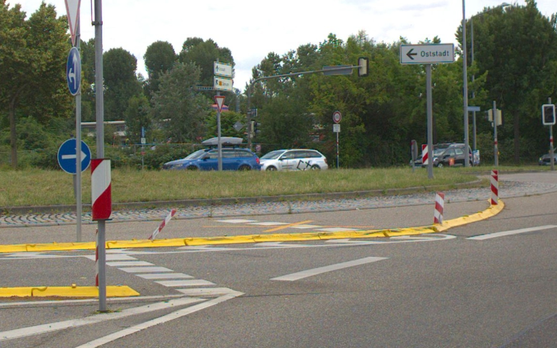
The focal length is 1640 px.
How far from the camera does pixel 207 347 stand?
11485mm

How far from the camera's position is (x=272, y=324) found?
12862 millimetres

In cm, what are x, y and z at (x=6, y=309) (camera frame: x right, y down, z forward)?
(-226, 112, 1363)

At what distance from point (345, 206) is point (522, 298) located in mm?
12956

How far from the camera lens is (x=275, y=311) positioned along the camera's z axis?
13742 mm

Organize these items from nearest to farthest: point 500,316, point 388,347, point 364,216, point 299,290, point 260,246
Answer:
1. point 388,347
2. point 500,316
3. point 299,290
4. point 260,246
5. point 364,216

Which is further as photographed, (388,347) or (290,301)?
(290,301)

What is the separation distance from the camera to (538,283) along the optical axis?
16315 mm

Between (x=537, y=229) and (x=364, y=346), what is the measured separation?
1221 cm

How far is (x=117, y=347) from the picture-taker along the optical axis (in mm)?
11409

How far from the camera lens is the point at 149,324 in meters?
12.7

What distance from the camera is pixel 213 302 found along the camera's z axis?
14265mm

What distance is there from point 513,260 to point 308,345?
24.0ft

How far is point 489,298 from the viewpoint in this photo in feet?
49.0

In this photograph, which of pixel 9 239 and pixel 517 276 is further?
pixel 9 239

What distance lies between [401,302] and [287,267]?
3153 millimetres

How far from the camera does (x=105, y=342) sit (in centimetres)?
1169

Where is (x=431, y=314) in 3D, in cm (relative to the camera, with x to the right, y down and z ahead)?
(126, 115, 1358)

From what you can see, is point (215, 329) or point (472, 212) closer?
point (215, 329)

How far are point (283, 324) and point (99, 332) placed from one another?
150 centimetres

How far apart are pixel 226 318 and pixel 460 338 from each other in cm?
199

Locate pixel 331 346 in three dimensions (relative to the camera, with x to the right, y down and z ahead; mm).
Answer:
(378, 1220, 11765)

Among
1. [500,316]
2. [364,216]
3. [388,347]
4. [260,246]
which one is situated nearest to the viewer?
[388,347]
